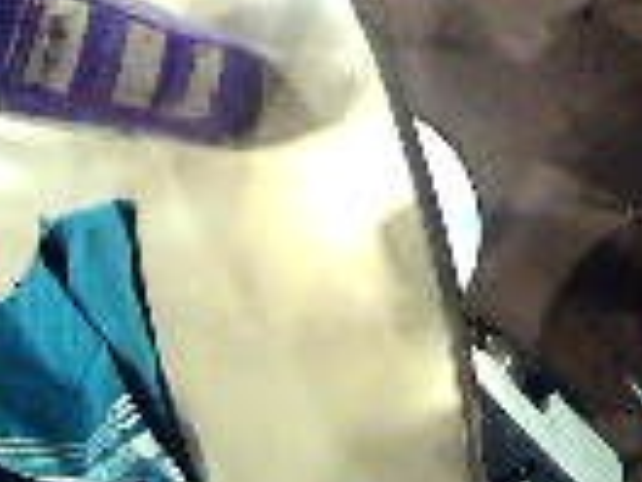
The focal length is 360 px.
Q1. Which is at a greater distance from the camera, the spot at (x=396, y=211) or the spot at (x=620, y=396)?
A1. the spot at (x=620, y=396)

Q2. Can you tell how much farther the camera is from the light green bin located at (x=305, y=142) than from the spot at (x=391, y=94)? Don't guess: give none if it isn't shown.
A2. none

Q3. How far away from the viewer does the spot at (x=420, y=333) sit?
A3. 4.8 inches

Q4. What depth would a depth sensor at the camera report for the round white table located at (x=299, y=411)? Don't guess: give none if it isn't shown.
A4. 6.3 inches

